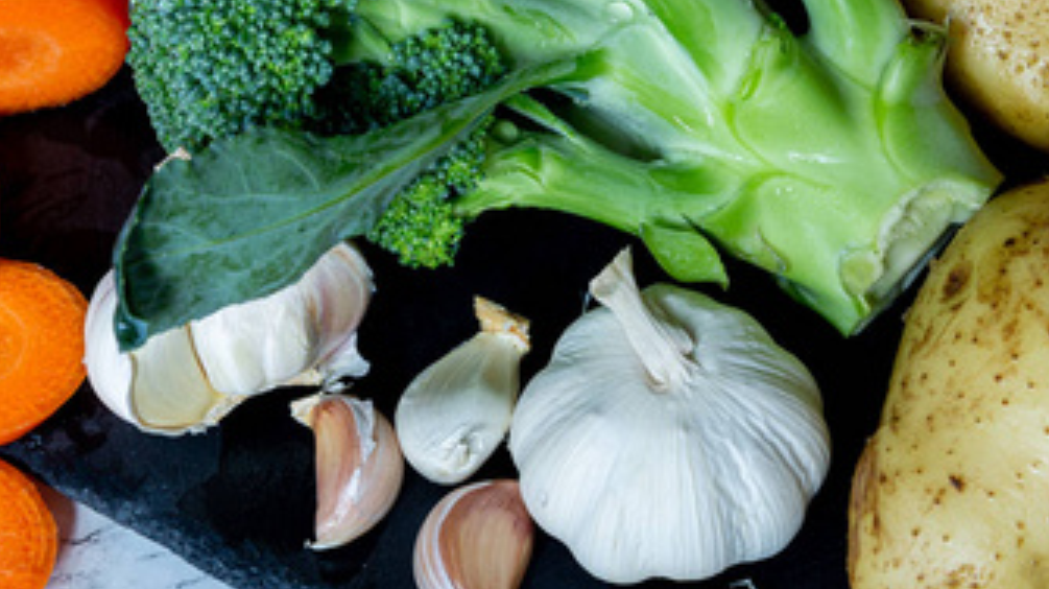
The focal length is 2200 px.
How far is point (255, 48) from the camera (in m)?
0.364
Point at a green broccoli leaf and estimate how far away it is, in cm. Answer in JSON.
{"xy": [277, 208], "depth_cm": 35.8}
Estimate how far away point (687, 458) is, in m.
0.375
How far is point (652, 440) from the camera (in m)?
0.377
